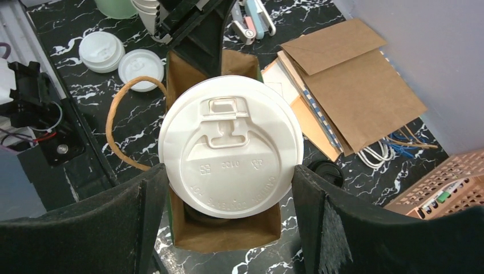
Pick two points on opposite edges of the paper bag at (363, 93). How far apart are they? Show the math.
Physical size ≈ 30.7 cm
Opposite edges: (325, 28), (387, 134)
Size in the image = √((387 − 325)² + (134 − 28)²) = 123 px
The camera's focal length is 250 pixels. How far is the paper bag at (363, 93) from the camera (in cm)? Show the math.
Depth = focal length × physical size ÷ size in the image = 250 × 30.7 ÷ 123 = 62.4 cm
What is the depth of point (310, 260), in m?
0.111
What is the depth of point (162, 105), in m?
0.546
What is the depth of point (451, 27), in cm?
50.6
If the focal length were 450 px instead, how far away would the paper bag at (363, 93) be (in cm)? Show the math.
Depth = focal length × physical size ÷ size in the image = 450 × 30.7 ÷ 123 = 112.3 cm
